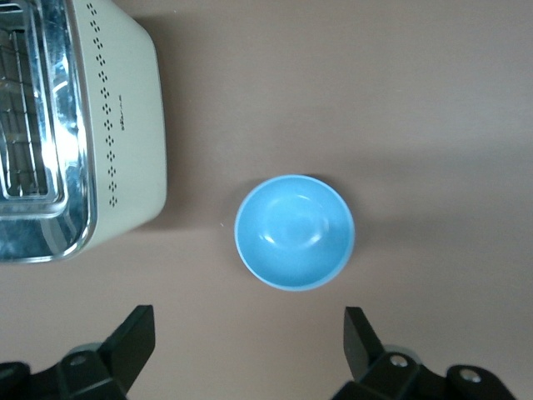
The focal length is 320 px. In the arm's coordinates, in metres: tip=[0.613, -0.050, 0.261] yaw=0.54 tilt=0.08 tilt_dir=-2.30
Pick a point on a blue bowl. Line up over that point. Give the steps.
Blue bowl: at (295, 228)
Spot straight below the gripper: (275, 231)
Error right in the picture ≈ 0.025 m
Error up in the picture ≈ 0.003 m
Picture right, in the arm's axes = (cos(yaw), sin(yaw)) = (cos(0.54), sin(0.54)) = (0.858, 0.514)
Picture up, in the arm's axes = (-sin(yaw), cos(yaw)) = (-0.514, 0.858)
Move = error right × picture right + error up × picture up = 0.025 × (0.858, 0.514) + 0.003 × (-0.514, 0.858) = (0.020, 0.015) m
Target = tip + move = (0.613, -0.050) + (0.020, 0.015) = (0.633, -0.035) m
Distance to move = √(0.020² + 0.015²) = 0.025 m
Lined up already (within 0.02 m)? 0.025 ≥ 0.02, so no
